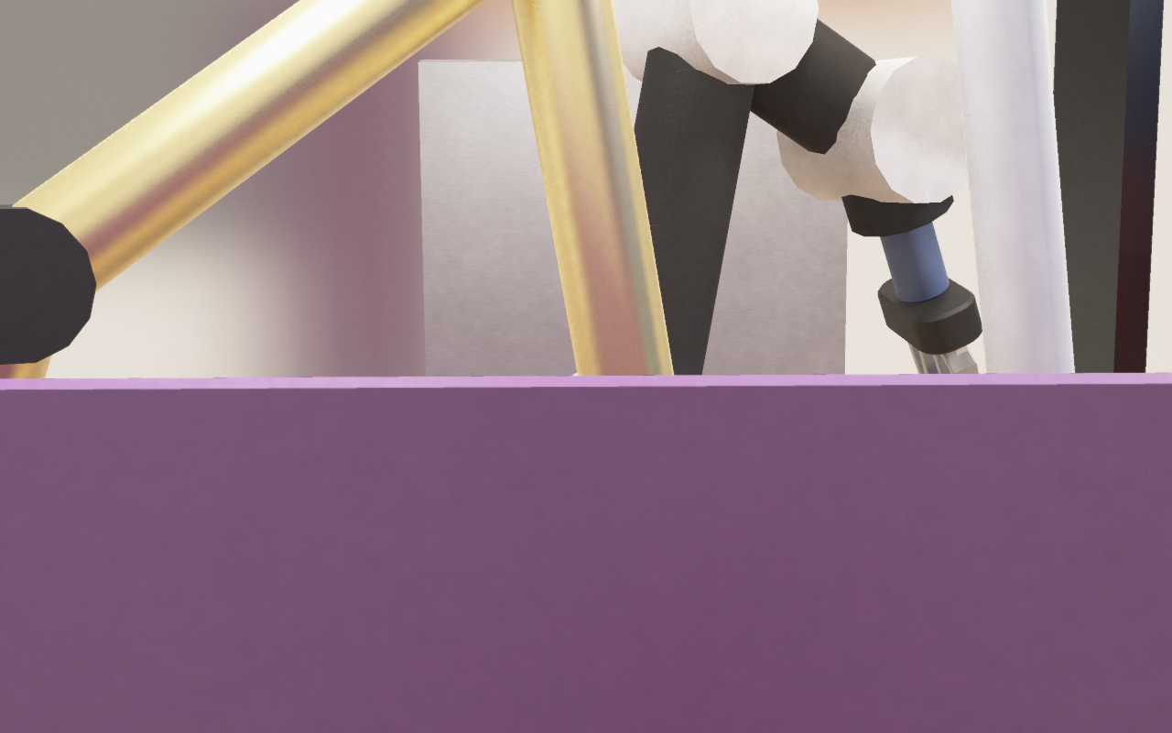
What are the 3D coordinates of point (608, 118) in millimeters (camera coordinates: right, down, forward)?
(12, -132, 759)

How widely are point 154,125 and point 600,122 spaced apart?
22.9 cm

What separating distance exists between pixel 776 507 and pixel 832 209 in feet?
5.603

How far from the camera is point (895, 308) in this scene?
1.165 m

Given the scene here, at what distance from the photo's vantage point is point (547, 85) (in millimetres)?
756

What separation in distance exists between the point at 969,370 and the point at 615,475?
2.674ft

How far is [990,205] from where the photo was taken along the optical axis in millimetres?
888

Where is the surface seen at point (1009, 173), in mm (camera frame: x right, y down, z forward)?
(260, -118, 875)

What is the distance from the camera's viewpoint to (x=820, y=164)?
1.095m

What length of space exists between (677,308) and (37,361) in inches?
19.75

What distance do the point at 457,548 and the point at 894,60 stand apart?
76.8cm

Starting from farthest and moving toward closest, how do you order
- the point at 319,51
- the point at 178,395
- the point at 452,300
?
the point at 452,300
the point at 319,51
the point at 178,395

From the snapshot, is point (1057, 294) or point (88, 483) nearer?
point (88, 483)

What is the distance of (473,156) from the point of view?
6.730 ft

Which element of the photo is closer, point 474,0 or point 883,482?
point 883,482

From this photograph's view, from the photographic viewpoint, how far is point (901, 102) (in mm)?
1040

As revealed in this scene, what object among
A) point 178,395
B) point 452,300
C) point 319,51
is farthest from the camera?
point 452,300

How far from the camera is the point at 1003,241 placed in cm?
88.8

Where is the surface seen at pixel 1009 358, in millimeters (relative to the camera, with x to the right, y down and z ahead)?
(271, -5, 911)

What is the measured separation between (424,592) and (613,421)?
72mm

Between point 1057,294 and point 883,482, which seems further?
point 1057,294

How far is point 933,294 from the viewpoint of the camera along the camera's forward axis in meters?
1.145

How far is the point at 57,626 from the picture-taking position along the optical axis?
40.3 cm
